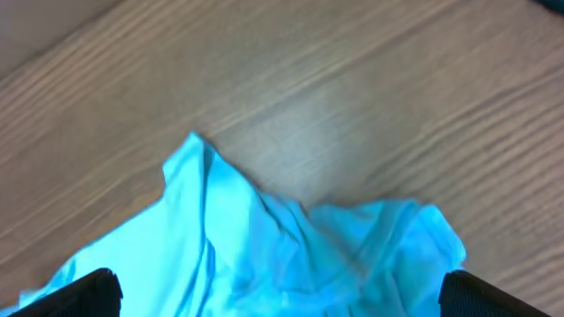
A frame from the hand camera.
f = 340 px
The z-distance from the camera to the spot at pixel (448, 8) is 29 centimeters.
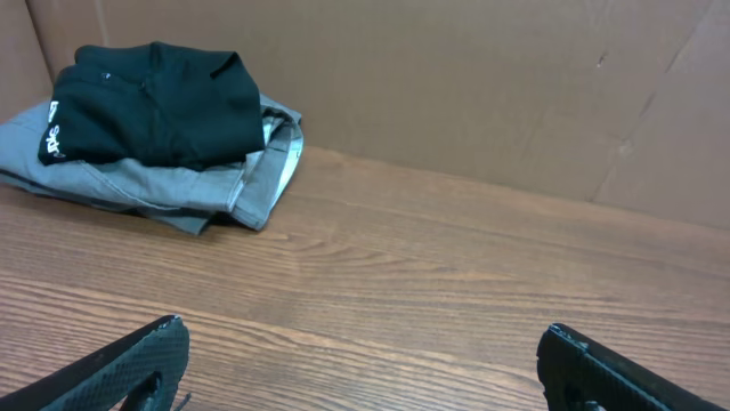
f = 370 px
The z-distance from the camera to the spot at pixel (358, 285) is 35 centimeters.
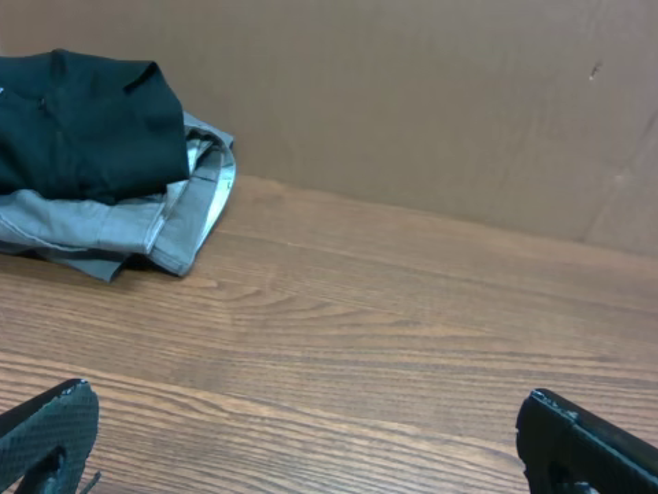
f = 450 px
The z-distance from the camera to the spot at pixel (266, 345) is 34 centimeters.
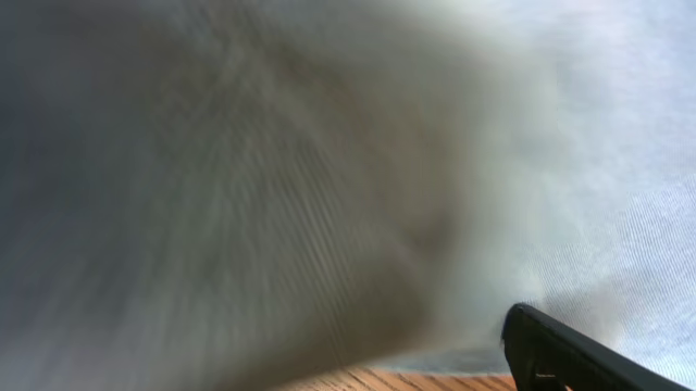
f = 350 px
The z-distance from the camera to the spot at pixel (599, 370) is 6 centimeters.
